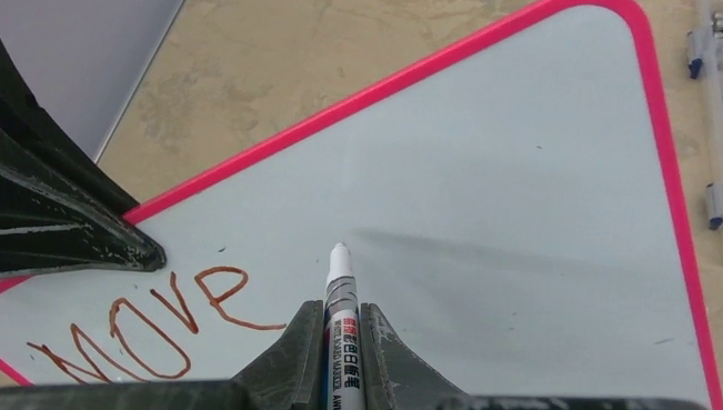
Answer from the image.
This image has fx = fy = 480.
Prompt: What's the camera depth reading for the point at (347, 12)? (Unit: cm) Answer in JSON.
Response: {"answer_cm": 52.5}

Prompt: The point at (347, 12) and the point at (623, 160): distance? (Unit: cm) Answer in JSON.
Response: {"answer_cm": 40.7}

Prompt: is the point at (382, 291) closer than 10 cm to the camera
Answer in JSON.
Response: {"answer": false}

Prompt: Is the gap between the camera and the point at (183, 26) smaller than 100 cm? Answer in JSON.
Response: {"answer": true}

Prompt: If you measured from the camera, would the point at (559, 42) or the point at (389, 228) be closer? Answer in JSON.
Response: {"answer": "point at (559, 42)"}

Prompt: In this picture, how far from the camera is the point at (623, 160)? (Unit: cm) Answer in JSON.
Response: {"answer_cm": 18.3}

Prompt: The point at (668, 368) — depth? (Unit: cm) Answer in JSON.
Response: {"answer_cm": 23.5}

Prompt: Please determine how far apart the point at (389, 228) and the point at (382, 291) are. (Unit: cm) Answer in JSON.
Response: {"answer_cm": 3.5}

